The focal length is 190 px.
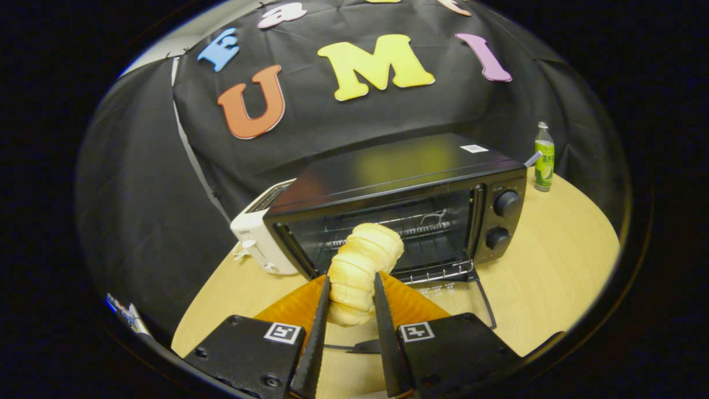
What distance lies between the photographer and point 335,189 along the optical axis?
219mm

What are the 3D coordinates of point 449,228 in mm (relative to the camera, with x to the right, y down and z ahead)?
(170, 58, 305)

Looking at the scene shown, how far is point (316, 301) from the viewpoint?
0.098 metres

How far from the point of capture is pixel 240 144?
617mm

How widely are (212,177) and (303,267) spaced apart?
0.777 m

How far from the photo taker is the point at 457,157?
0.213 meters

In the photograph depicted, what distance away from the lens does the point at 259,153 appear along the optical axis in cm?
62.7

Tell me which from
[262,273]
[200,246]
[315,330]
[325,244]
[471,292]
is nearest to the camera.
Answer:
[315,330]

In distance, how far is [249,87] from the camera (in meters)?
0.525

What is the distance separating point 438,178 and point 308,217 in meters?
0.146

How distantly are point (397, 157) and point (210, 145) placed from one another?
0.798 meters

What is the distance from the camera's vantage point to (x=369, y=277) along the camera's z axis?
126mm

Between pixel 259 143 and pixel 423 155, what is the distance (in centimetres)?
59.8

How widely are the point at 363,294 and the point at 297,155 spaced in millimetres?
596

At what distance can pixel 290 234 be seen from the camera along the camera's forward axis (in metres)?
0.235

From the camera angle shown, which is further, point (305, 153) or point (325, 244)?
point (305, 153)

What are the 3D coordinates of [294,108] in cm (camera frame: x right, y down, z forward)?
(-20.3, -35.9, 55.5)

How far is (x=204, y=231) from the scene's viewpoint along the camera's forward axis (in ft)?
2.128

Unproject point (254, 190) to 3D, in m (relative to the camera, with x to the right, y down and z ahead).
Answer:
(-0.409, -0.047, 0.700)

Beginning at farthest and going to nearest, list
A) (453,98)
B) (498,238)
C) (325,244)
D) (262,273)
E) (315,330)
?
1. (453,98)
2. (262,273)
3. (325,244)
4. (498,238)
5. (315,330)

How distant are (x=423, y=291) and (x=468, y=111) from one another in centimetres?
62.1

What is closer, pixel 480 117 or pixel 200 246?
pixel 480 117

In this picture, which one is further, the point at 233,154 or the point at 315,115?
the point at 233,154
